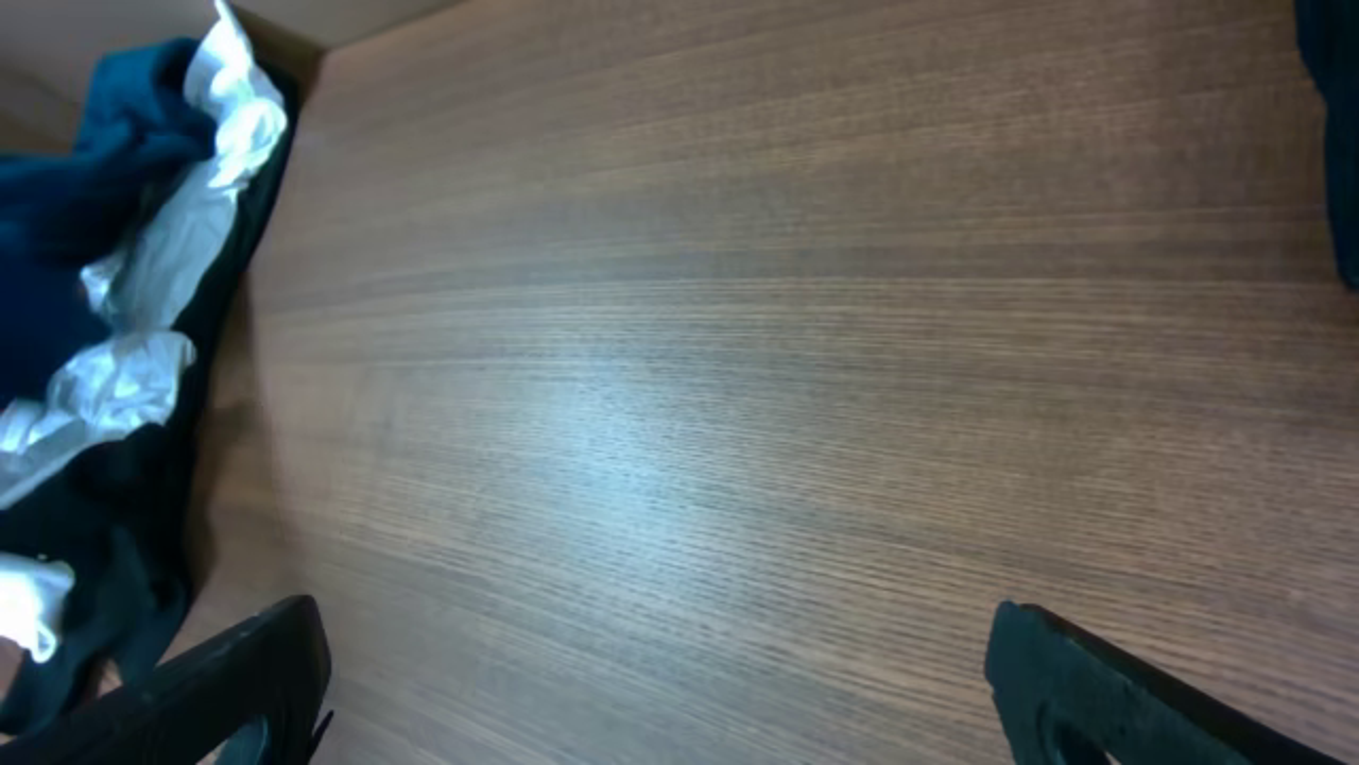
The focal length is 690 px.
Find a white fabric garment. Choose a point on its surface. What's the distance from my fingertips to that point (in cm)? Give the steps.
Where the fingertips would meet: pixel (671, 633), depth ≈ 9.5 cm
White fabric garment: pixel (115, 385), depth ≈ 52.3 cm
Forward = object depth - fingertip depth = 52.3 - 9.5 = 42.8 cm
Right of the fingertips ≈ -42.7 cm
Down from the fingertips ≈ -3.1 cm
Total distance = √(forward² + right² + down²) = √(42.8² + (-42.7)² + (-3.1)²) = 60.5 cm
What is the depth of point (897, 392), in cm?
25.4
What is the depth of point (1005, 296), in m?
0.245
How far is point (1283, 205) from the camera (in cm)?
21.1
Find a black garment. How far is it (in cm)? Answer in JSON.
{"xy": [100, 517], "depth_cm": 44.6}
